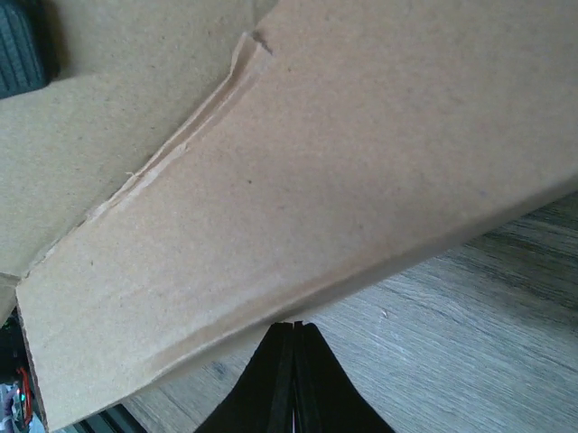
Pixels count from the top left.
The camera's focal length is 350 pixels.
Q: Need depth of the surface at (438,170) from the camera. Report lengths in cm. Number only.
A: 9.5
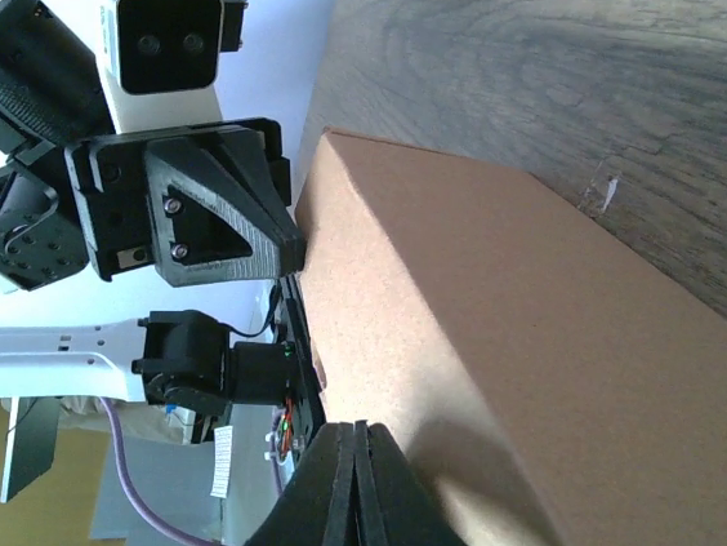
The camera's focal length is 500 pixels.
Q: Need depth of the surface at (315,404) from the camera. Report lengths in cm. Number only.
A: 43.9
